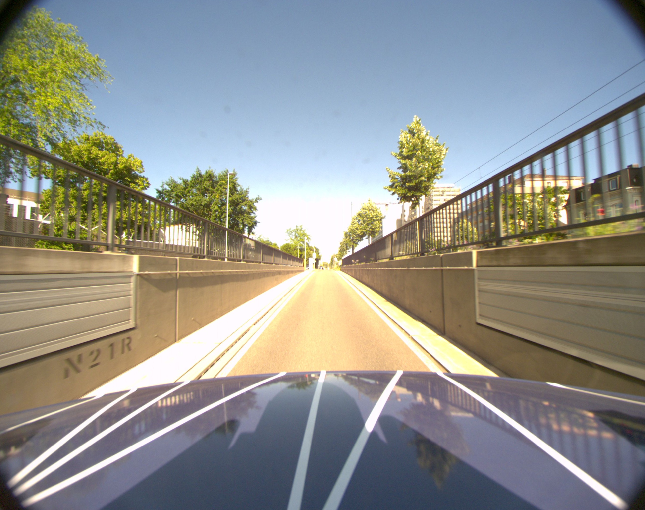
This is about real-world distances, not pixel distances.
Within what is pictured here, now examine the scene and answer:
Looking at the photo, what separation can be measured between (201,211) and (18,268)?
3988 cm

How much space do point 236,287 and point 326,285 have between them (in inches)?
276

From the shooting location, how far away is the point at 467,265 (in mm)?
3380

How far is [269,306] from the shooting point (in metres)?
7.74

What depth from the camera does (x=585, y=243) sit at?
6.65 feet

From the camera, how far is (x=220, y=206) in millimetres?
34610

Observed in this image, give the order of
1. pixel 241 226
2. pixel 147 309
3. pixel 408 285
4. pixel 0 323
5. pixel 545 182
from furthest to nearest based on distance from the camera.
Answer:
1. pixel 545 182
2. pixel 241 226
3. pixel 408 285
4. pixel 147 309
5. pixel 0 323

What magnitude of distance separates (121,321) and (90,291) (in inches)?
24.0

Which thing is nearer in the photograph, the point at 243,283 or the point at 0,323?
the point at 0,323

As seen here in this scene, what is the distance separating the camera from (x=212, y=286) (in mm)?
5455

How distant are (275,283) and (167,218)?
27.7ft

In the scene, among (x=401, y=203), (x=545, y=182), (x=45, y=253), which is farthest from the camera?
(x=545, y=182)

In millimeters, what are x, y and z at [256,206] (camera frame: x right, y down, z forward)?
(-10909, -8215, 36697)

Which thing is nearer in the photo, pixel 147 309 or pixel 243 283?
pixel 147 309

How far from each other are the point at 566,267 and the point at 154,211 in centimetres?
549

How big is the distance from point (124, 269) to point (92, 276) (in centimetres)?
41

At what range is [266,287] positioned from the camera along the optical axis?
10459 mm

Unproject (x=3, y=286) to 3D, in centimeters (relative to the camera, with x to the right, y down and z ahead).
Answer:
(-279, 25, 197)

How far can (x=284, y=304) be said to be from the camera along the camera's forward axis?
814 centimetres

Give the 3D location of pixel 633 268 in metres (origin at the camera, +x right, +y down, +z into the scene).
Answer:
(2.20, 0.08, 1.61)

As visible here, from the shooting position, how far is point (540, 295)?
7.34ft

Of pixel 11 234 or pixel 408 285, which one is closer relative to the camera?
pixel 11 234

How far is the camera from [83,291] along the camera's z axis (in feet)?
8.44
